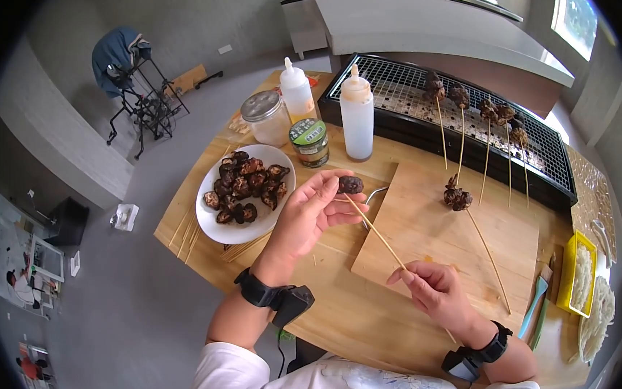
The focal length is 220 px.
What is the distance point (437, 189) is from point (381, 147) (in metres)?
0.137

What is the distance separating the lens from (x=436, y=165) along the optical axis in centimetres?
36.0

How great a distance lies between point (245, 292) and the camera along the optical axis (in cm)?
25.4

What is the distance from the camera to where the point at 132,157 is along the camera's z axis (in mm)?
1821

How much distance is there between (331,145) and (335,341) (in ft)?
1.145

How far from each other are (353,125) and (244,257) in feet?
0.918

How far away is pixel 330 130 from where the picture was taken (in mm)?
443

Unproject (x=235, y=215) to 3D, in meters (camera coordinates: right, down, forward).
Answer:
(-0.135, 0.036, 0.384)

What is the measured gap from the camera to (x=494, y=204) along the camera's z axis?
28.8 centimetres

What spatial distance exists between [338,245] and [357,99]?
21.6 centimetres

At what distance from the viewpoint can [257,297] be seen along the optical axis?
24.9 cm

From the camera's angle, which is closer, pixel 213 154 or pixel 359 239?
pixel 359 239

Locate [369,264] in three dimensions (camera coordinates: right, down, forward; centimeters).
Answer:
(8.2, 9.8, 29.6)

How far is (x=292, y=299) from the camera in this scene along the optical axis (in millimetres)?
249

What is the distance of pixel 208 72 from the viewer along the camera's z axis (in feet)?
7.252

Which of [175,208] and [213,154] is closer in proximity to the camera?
[175,208]

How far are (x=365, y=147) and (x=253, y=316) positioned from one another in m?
0.317

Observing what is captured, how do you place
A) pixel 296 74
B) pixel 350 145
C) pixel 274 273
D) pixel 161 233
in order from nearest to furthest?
pixel 274 273 < pixel 296 74 < pixel 350 145 < pixel 161 233

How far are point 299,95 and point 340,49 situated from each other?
0.926ft

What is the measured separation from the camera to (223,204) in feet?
1.307

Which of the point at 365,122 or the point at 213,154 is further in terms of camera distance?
the point at 213,154

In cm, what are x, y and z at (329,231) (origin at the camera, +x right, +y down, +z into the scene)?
(2.9, 5.8, 34.4)

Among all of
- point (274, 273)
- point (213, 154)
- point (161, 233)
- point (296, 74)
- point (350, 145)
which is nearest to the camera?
point (274, 273)
